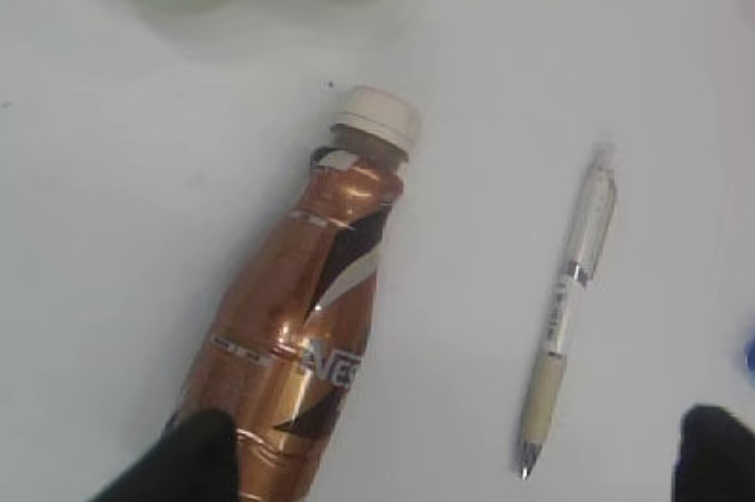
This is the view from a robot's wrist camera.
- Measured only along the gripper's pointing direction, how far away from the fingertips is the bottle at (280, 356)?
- 18.7 cm.
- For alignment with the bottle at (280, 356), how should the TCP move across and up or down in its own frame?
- 5.9 cm left, 8.6 cm down.
